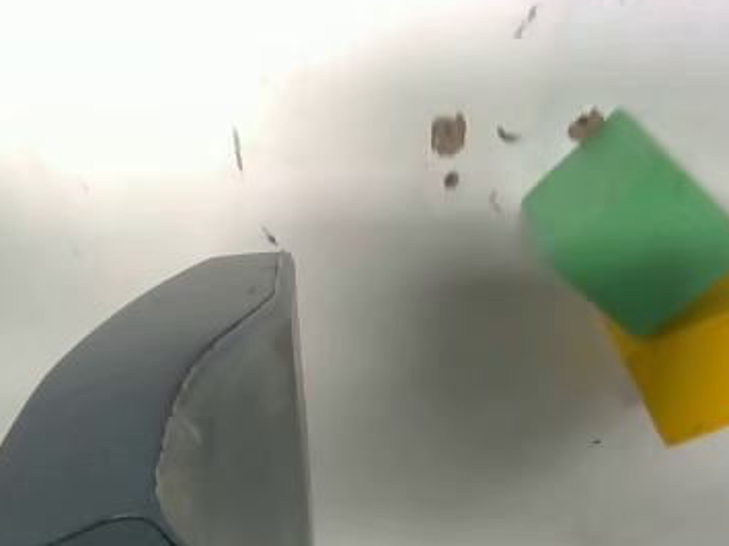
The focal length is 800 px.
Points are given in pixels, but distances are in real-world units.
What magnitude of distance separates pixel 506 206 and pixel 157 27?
0.118 metres

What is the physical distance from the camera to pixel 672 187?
0.699 ft

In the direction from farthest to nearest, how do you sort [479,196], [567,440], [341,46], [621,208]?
[567,440] > [479,196] > [341,46] > [621,208]

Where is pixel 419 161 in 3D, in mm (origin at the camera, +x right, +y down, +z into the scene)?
(16, -34, 252)

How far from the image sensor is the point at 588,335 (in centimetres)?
28.1

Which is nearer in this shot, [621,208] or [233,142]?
[621,208]

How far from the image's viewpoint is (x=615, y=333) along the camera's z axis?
0.259 meters

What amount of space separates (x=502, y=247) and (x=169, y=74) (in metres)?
0.117

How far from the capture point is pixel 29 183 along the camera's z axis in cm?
25.4

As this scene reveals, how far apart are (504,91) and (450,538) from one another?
0.183 metres

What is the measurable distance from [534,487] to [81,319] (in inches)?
7.23

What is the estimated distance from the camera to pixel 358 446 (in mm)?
305

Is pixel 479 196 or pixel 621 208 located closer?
pixel 621 208

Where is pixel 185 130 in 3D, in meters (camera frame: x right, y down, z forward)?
(-0.055, -0.044, 0.247)

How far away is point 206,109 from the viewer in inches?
9.60

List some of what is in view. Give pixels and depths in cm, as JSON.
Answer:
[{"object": "green cube", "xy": [633, 222], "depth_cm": 21.7}, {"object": "yellow cube", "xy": [703, 360], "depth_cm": 25.2}]

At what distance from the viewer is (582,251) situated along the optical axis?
0.725 ft

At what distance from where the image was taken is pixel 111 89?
240mm
